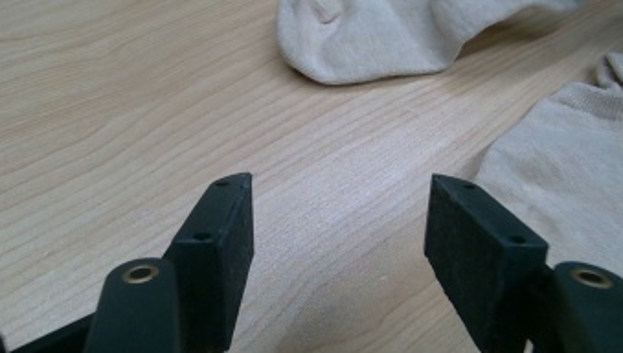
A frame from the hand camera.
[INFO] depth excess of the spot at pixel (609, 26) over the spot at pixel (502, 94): 3.2 cm
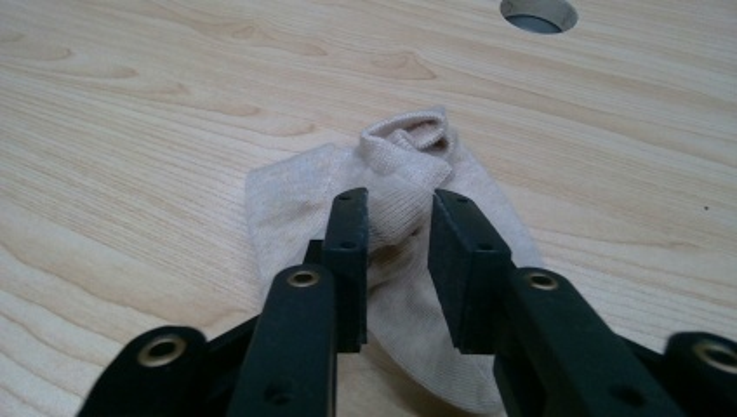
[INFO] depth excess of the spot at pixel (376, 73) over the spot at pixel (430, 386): 11.1 cm
